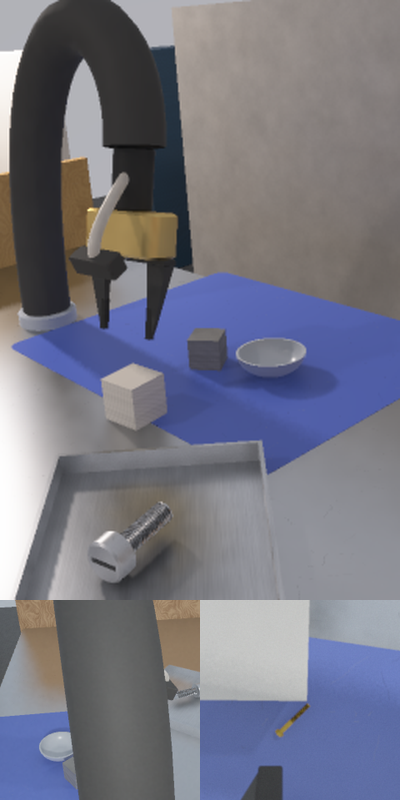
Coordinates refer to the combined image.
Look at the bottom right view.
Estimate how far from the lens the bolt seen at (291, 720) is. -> approximately 179 millimetres
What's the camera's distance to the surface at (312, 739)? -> approximately 186 millimetres
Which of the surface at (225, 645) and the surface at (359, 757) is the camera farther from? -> the surface at (359, 757)
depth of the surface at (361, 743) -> approximately 186 millimetres
